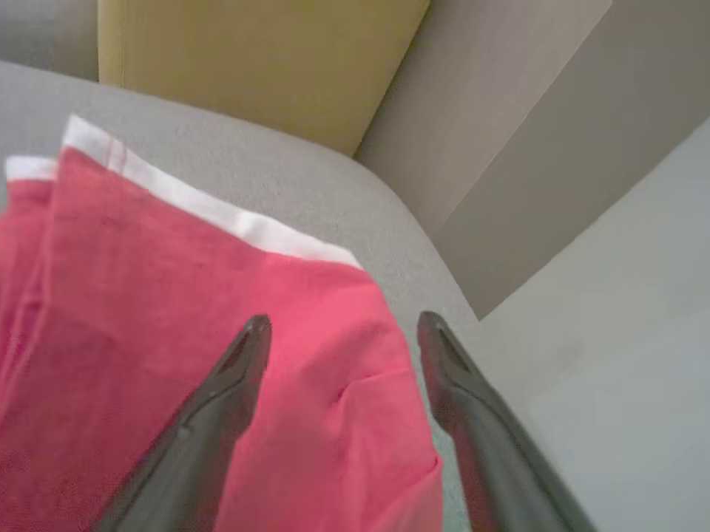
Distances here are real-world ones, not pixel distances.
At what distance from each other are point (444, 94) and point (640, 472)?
0.518 m

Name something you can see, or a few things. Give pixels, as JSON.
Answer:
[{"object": "red garment", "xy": [160, 310]}]

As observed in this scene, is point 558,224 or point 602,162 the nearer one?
point 602,162

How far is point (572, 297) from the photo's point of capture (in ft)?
1.732

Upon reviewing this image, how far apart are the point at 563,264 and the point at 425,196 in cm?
25.7

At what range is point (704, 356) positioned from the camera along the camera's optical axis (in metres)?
0.405

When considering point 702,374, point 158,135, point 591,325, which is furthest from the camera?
point 591,325

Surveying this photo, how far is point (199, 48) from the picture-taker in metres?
0.347

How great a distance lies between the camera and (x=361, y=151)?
52.4cm

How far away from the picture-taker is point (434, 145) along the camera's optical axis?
42.6cm

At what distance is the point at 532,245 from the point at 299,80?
0.356 metres

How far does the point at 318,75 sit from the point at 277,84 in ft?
0.147

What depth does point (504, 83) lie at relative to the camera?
359mm

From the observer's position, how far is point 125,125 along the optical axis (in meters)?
0.256

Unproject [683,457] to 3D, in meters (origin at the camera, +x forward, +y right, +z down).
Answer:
(0.409, 0.385, 0.223)

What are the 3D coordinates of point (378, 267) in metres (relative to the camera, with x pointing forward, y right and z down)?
(0.283, 0.018, 0.001)

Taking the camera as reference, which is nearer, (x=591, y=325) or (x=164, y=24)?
(x=164, y=24)

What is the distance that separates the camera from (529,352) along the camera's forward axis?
22.53 inches
